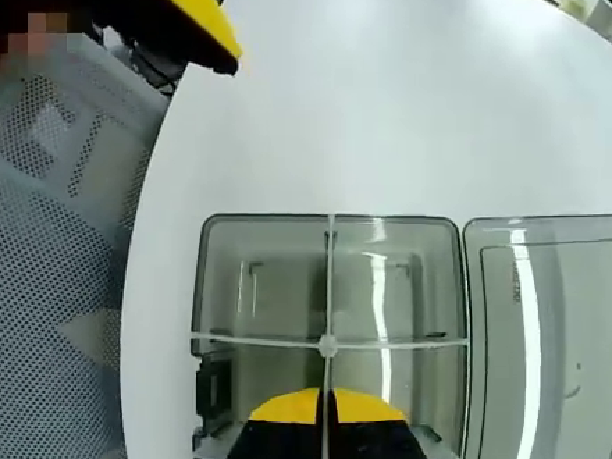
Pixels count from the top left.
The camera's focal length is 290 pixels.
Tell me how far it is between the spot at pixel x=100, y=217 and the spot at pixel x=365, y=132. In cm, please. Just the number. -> 20.8
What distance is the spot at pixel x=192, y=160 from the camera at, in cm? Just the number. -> 19.9
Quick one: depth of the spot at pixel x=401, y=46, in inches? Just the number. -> 9.3
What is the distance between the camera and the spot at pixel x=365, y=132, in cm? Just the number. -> 19.8
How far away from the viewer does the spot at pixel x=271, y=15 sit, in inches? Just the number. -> 10.6
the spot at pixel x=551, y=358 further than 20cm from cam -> no
